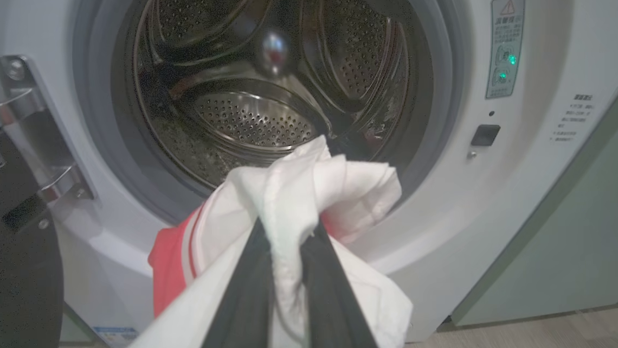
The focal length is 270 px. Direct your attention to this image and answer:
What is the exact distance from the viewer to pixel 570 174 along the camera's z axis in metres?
0.295

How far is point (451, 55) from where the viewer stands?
0.211 m

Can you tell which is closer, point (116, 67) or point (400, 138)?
point (116, 67)

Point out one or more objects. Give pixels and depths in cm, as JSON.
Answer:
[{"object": "bunched white cloth", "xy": [324, 183], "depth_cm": 8.9}]

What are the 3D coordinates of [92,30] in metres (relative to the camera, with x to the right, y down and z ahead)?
(-0.150, -0.100, 0.172)

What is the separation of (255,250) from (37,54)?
236 millimetres

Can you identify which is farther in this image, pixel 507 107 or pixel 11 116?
pixel 507 107

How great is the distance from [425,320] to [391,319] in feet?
1.557

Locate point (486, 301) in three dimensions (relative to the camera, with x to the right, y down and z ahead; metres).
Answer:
(0.300, 0.216, 0.459)

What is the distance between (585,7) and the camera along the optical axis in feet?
0.594

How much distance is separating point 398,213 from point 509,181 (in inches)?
4.53

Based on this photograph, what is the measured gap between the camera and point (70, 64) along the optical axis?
0.601 ft

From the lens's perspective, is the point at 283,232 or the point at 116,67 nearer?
the point at 283,232

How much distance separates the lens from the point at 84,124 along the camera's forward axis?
21.1cm

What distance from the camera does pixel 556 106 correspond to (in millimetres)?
227

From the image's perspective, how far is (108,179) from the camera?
0.814 feet

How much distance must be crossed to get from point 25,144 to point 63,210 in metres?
0.090

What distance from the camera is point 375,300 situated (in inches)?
3.32
